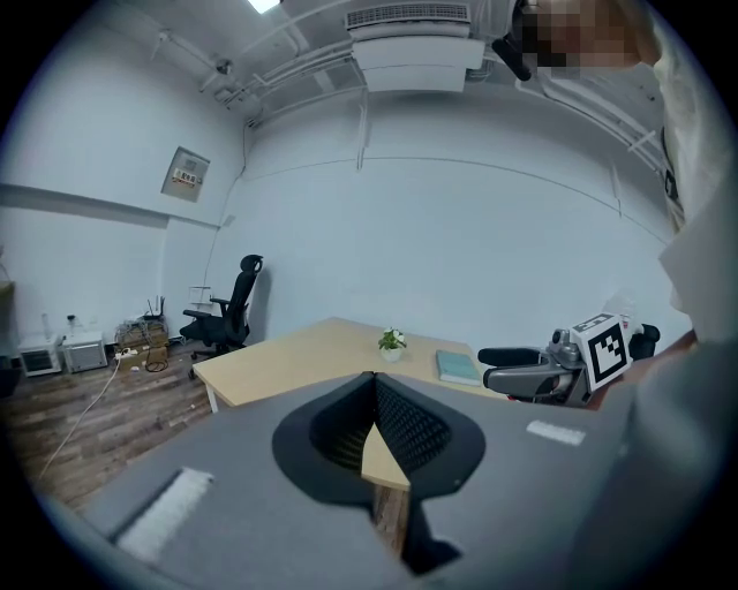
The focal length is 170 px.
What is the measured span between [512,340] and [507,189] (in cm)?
112.3

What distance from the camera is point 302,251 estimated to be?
4.766 feet

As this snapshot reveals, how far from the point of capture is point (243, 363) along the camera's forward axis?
1.576ft

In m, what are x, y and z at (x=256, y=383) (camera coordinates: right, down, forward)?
(-0.326, 0.262, 0.411)

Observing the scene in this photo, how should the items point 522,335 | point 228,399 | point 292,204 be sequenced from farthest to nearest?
point 292,204, point 522,335, point 228,399

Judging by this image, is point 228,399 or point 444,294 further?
point 444,294

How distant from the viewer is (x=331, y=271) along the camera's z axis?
138.5cm

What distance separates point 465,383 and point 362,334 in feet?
2.017

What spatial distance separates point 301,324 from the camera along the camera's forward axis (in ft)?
4.869

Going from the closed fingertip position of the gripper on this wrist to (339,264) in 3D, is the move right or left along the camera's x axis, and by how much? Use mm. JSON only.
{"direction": "left", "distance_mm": 257}

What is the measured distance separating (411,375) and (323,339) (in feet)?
1.498

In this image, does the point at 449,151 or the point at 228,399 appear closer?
the point at 228,399

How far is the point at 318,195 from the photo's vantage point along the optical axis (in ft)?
4.583

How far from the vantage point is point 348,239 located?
133.6cm

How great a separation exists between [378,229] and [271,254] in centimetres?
107.2

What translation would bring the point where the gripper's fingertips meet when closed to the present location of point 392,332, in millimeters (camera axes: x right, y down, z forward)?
(82, 117, 597)

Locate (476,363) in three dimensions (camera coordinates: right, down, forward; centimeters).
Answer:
(54.7, 37.4, 78.3)

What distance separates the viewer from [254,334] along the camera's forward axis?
1.663 metres

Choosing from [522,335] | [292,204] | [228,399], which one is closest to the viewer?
[228,399]

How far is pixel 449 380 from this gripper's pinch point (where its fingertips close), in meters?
0.632

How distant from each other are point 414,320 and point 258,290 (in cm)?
153.3

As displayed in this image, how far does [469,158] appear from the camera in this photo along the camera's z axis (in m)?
1.060

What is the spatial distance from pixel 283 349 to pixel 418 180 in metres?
1.409

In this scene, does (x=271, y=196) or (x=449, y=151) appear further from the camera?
(x=271, y=196)

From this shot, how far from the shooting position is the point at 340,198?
4.407 ft

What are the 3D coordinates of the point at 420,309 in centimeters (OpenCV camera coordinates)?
(35.2, 12.9, 121.1)

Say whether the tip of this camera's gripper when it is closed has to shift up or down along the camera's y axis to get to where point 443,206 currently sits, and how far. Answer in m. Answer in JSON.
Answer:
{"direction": "up", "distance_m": 0.669}
